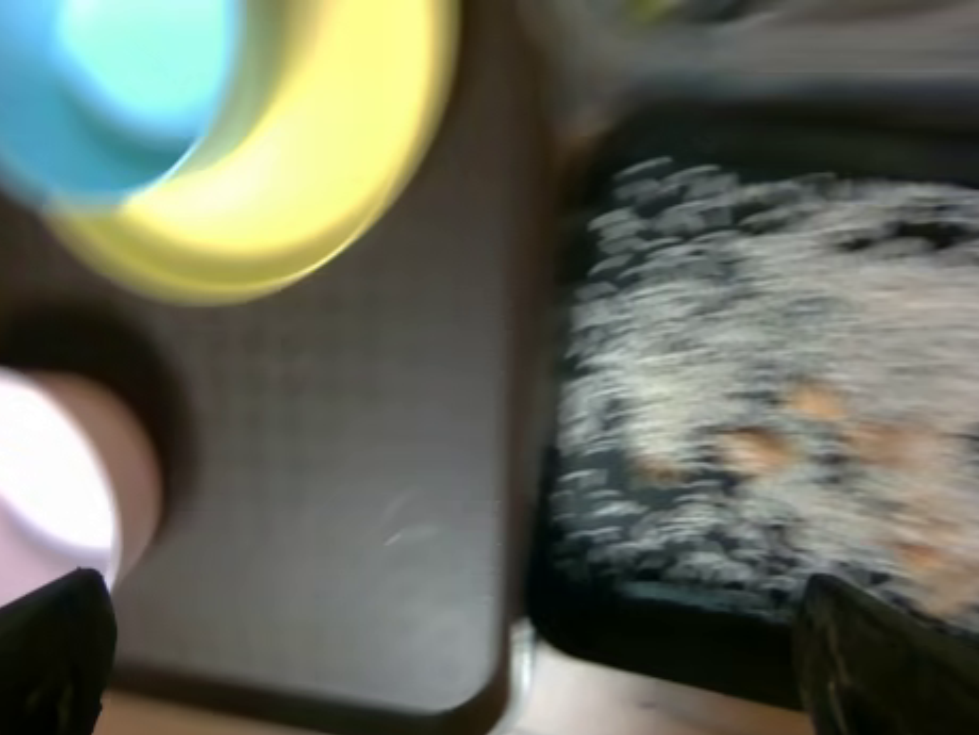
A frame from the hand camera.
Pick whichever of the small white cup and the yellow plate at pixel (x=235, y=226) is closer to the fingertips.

the yellow plate

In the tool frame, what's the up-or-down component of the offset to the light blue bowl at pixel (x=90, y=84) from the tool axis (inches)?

2.6 inches up

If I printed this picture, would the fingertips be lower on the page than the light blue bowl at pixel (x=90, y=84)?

yes

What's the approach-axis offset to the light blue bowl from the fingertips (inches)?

9.3 inches

